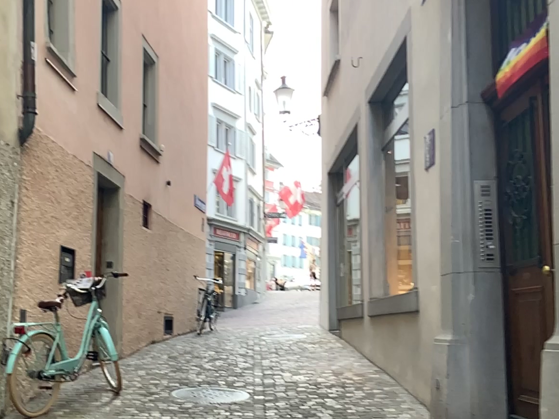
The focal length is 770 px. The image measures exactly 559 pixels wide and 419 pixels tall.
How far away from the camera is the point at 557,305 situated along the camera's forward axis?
357 cm

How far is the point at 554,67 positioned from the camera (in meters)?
3.75

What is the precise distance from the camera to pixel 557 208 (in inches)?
142

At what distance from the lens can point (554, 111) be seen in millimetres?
3749
